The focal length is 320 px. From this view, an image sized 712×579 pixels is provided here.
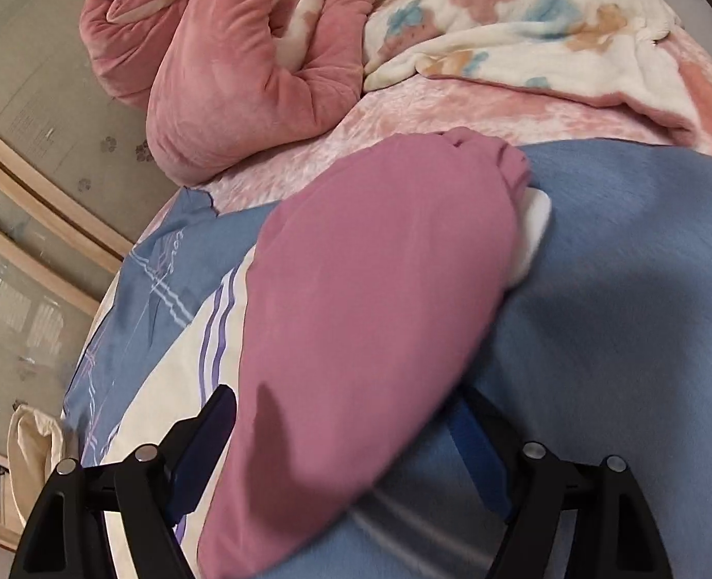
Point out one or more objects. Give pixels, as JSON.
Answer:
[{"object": "blue sheet", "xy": [630, 329]}]

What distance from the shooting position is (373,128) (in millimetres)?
300

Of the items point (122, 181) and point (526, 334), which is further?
point (122, 181)

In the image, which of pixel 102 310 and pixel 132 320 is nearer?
pixel 132 320

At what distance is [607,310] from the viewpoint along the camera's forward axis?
0.090 metres

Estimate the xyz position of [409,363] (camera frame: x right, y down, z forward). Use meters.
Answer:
(0.016, 0.022, 0.094)

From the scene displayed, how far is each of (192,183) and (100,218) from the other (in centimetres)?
45.1

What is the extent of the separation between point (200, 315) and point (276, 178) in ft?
0.773

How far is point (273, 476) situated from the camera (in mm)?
100

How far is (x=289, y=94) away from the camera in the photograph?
0.311 metres

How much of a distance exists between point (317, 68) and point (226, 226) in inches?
9.28

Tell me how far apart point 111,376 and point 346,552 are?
539 mm

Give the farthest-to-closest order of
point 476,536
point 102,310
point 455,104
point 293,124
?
point 102,310, point 293,124, point 455,104, point 476,536

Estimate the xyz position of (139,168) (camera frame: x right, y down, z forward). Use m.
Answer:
(-0.694, -0.404, 0.803)

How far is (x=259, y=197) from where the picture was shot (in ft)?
1.248

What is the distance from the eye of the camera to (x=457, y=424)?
9.5 centimetres

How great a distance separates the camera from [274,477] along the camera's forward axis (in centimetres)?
9.9

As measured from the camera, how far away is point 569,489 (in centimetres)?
5.6
